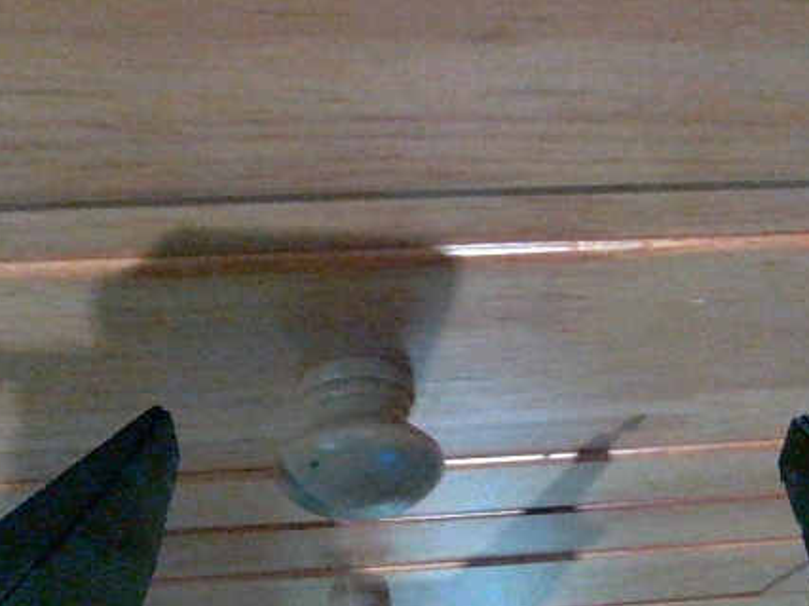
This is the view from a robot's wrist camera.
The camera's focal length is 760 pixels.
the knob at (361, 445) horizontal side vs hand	left
